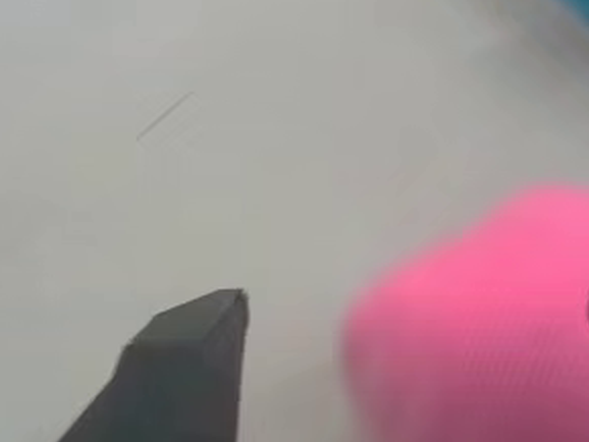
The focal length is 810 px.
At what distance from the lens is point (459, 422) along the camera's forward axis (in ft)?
0.40

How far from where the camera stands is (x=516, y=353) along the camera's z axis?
11.7cm

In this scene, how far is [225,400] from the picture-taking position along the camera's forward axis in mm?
82

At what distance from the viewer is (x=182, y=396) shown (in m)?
0.07

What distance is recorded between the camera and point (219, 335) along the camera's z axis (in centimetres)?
8.3

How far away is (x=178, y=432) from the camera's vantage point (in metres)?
0.07

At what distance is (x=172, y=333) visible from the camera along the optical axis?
0.08m

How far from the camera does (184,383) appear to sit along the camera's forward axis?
0.07 m
